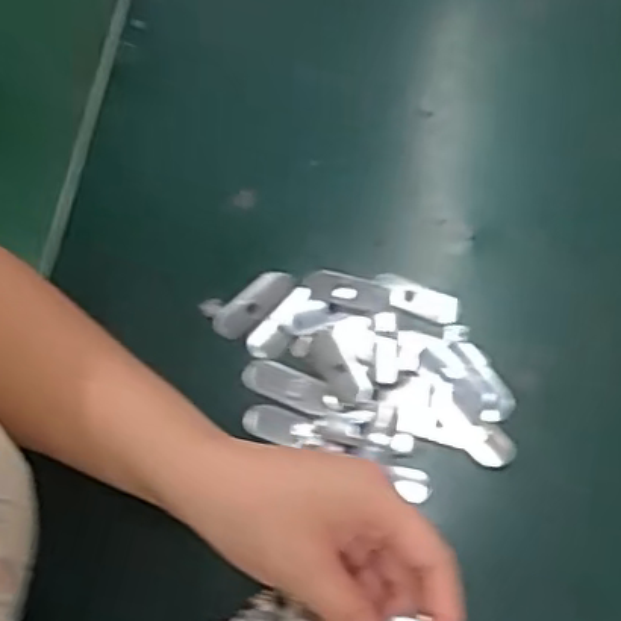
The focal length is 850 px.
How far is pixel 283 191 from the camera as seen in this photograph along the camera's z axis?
520 millimetres

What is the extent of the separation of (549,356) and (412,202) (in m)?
0.12

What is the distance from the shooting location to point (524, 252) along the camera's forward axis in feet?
1.60

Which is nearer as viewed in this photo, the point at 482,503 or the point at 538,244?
the point at 482,503

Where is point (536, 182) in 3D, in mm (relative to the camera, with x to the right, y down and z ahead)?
(135, -76, 508)

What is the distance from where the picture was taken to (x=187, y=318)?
484 mm

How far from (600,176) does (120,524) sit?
1.250 ft

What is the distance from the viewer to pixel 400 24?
0.58m

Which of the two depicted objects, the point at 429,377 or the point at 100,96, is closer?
the point at 429,377

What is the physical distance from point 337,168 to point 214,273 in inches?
3.96

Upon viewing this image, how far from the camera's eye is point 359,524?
0.32 meters

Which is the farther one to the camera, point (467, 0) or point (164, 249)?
point (467, 0)

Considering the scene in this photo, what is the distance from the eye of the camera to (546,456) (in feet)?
1.42

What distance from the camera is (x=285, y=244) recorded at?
0.50 meters

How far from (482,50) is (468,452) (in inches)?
10.80

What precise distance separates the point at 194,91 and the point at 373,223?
151 mm

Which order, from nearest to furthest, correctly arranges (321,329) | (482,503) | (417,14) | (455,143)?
(482,503) < (321,329) < (455,143) < (417,14)

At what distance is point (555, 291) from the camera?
1.556 ft

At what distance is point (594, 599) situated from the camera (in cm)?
40.0

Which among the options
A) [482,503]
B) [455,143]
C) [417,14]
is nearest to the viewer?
[482,503]

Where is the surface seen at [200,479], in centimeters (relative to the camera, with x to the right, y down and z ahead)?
(-4.2, 6.5, 32.9)

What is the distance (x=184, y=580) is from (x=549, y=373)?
27.9 centimetres

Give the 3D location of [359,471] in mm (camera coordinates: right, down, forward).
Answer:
(19, 62, 325)
